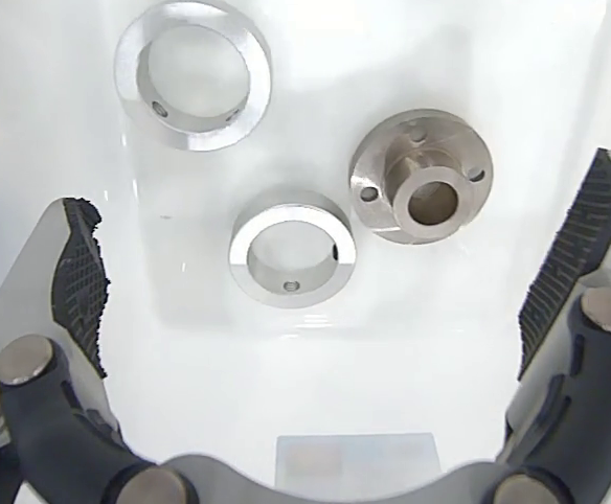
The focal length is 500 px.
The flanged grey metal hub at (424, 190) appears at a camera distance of 180 millimeters.
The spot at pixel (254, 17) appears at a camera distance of 162 millimeters.
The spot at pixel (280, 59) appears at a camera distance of 170 millimeters.
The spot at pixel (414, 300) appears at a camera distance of 237 millimeters.
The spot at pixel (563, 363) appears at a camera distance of 79 millimeters.
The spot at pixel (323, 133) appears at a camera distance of 187 millimeters.
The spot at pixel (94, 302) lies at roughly 109 millimeters from the camera.
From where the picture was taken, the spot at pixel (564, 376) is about 76 millimeters away.
